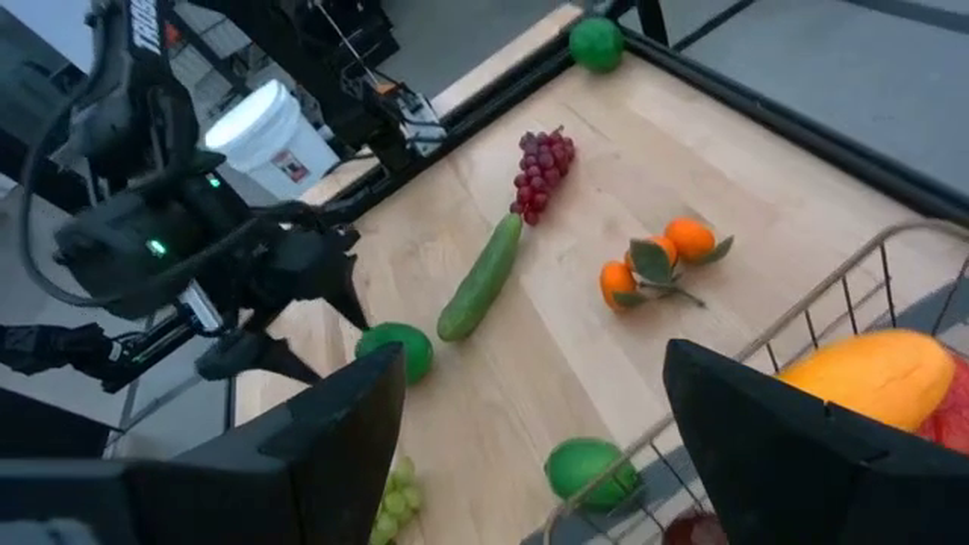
In image coordinates, the gripper lies on the following side of the fruit near (883, 371): left.
For the cucumber near (479, 288) to get to the fruit near (883, 371), it must be dragged across the image to the right.
toward the fruit near (883, 371), the camera-relative depth direction for the cucumber near (479, 288): closer
The vertical direction in the picture that takes the cucumber near (479, 288) to the fruit near (883, 371) is down.
